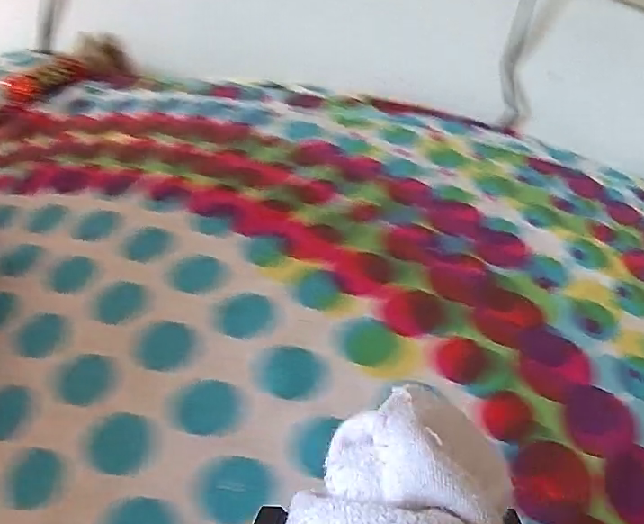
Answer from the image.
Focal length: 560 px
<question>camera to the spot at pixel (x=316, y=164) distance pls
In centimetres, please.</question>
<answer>I'd say 30.5 centimetres.</answer>
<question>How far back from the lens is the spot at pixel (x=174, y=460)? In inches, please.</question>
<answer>Depth: 6.6 inches.</answer>
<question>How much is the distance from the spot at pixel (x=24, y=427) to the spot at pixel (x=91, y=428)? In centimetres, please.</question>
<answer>2.7 centimetres or so.</answer>
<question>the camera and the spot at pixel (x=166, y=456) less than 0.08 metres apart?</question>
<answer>No</answer>
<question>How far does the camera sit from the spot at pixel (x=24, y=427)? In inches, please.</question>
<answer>Depth: 6.8 inches.</answer>
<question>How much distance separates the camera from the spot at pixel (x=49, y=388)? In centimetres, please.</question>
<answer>18.7 centimetres.</answer>
